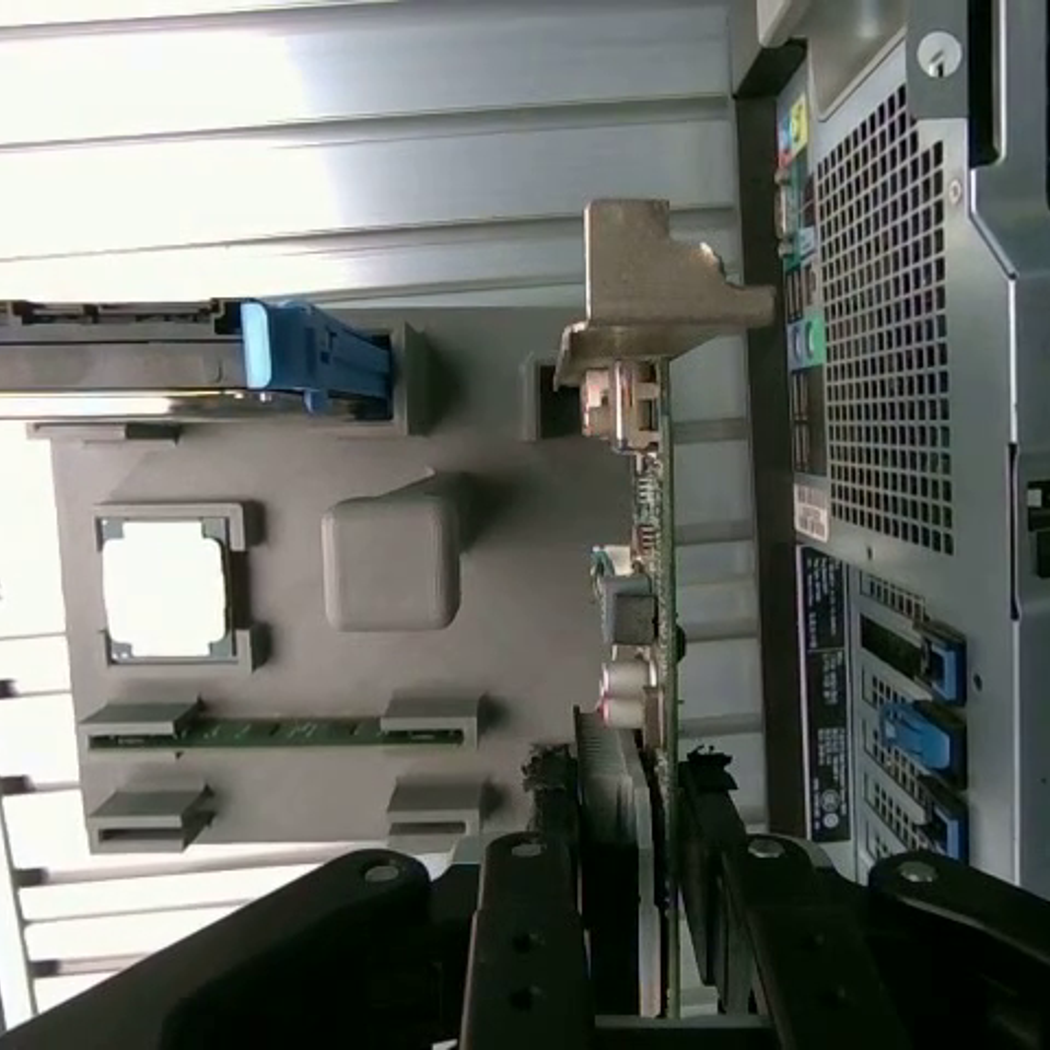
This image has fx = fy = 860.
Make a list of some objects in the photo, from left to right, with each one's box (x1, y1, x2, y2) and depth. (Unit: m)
- black blue-ended connector: [879, 700, 967, 785]; 0.206 m
- black blue-ended connector: [917, 621, 967, 704]; 0.197 m
- black blue-ended connector: [921, 777, 969, 862]; 0.205 m

